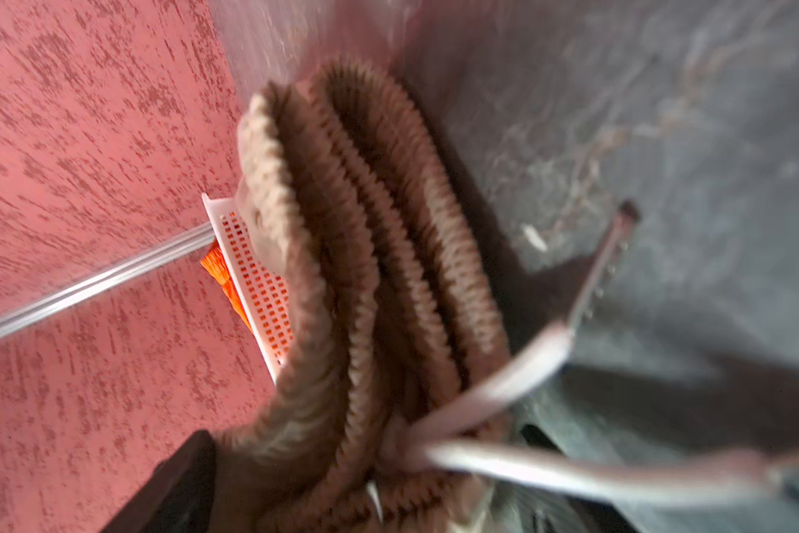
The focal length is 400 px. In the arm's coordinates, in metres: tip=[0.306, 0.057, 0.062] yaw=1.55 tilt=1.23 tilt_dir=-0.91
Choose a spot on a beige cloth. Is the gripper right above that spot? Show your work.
Beige cloth: at (351, 205)
Where the gripper would land: (418, 414)
Offset right in the picture ≈ -0.044 m
Offset up in the picture ≈ 0.026 m
Picture right, in the arm's axes = (cos(yaw), sin(yaw)) = (cos(1.55), sin(1.55)) = (0.021, 1.000)
Picture up, in the arm's axes = (-sin(yaw), cos(yaw)) = (-1.000, 0.021)
Move = offset right * picture right + offset up * picture up = -0.044 * (0.021, 1.000) + 0.026 * (-1.000, 0.021) = (-0.027, -0.043) m
Goal = tip + move = (0.306, 0.057) + (-0.027, -0.043) = (0.279, 0.014) m
Length of the move = sqrt((-0.027)^2 + (-0.043)^2) = 0.051 m
Lined up (within 0.02 m)? 0.051 >= 0.02, so no
